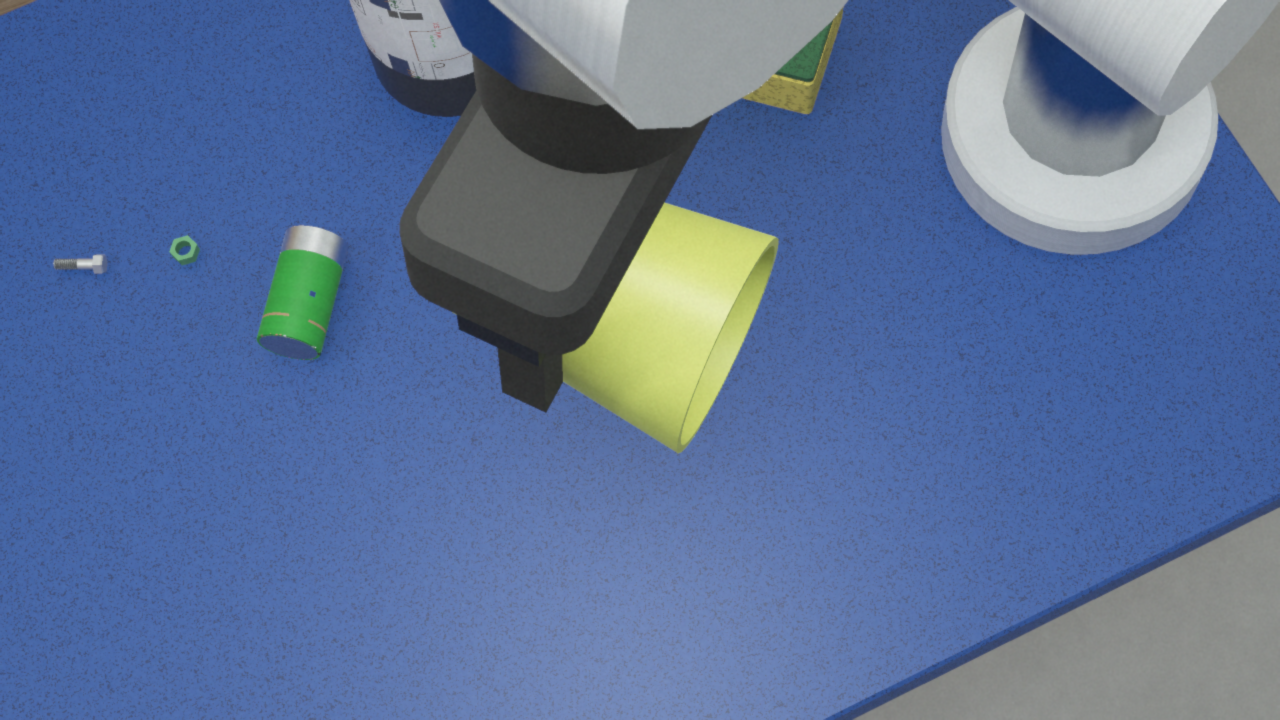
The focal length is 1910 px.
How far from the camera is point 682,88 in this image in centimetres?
38.6

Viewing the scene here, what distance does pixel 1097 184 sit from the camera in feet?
3.125

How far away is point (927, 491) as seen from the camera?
36.82 inches

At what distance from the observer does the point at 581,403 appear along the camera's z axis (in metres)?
0.962

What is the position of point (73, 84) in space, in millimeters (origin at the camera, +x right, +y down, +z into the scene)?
(-311, -151, 1046)

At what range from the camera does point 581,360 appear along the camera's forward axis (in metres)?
0.599

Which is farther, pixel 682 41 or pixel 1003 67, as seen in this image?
pixel 1003 67

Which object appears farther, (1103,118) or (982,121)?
(982,121)

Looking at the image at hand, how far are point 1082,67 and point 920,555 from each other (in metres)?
0.244

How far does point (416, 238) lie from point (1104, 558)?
0.533 m

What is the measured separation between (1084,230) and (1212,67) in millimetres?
126

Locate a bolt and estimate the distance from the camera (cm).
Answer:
(83,264), 99.7 cm

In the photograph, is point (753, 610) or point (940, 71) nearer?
point (753, 610)

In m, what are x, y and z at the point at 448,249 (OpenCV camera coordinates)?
(-0.048, -0.028, 0.480)

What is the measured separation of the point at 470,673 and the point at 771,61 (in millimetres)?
557

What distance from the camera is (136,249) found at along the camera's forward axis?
1.007 metres

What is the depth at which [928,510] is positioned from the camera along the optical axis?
3.056 feet

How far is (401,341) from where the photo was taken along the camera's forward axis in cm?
98.0
